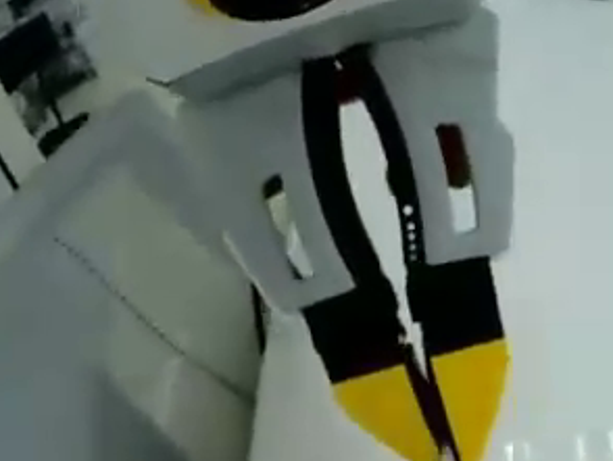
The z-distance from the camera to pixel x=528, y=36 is 23 in.
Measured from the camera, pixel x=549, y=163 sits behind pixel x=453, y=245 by 10 in.
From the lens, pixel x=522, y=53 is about 21 in away.
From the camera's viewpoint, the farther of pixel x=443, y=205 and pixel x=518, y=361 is pixel x=518, y=361.
